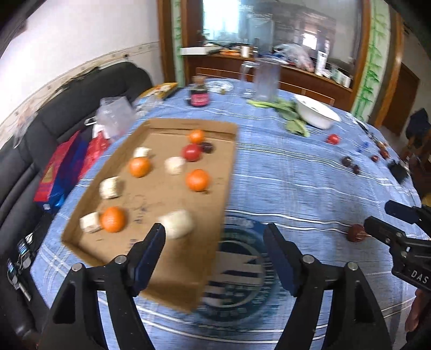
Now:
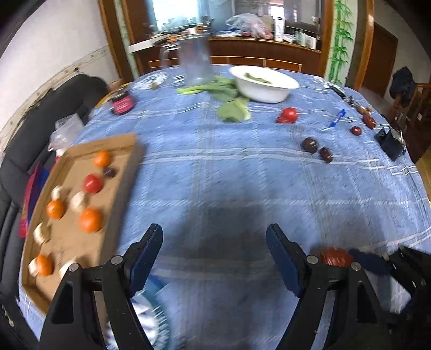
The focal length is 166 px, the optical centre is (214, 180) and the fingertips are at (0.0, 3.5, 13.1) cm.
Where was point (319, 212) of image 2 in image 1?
[354, 201]
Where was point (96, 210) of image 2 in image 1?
[204, 173]
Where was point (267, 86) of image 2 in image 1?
[323, 116]
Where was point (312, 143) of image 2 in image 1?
[350, 160]
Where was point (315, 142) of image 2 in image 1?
[351, 160]
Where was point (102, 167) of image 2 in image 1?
[195, 143]
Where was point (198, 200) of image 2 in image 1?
[287, 181]
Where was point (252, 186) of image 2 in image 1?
[318, 178]
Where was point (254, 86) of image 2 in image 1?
[313, 114]
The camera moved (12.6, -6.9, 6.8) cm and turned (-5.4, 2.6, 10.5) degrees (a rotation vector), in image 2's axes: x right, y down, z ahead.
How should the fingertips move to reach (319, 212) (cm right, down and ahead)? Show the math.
Match in image 1: (354, 201)
Lens distortion: too large to triangulate
Depth by eye ≈ 17.2 cm
Right of the camera ≈ 12.9 cm
Down from the camera ≈ 3.8 cm
Offset = (right, down, depth) − fingertips = (12.9, 3.8, 17.2) − (0.0, 3.5, 13.1) = (12.9, 0.3, 4.1) cm
Would the fingertips close on that exact spot? no
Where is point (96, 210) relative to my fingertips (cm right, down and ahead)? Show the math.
Match in image 1: (204, 173)
Lens distortion: too large to triangulate
Depth by eye ≈ 17.2 cm
Right of the camera ≈ -15.3 cm
Down from the camera ≈ 3.8 cm
Offset = (right, down, depth) − fingertips = (-15.3, 3.8, 17.2) − (0.0, 3.5, 13.1) = (-15.3, 0.3, 4.1) cm
Would the fingertips close on that exact spot? no
